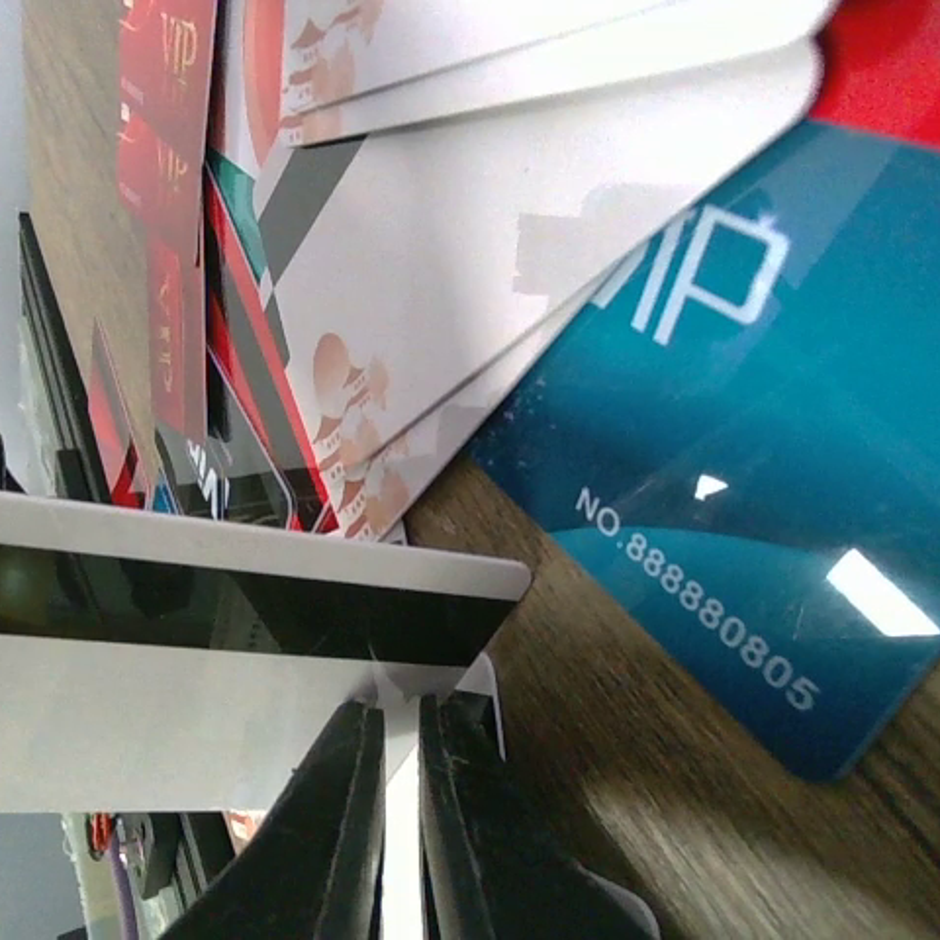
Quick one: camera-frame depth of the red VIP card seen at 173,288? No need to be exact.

Around 0.18 m

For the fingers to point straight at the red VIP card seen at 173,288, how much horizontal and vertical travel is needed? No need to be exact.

Left: 0.05 m, up: 0.03 m

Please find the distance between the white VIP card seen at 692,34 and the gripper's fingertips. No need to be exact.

Around 0.08 m

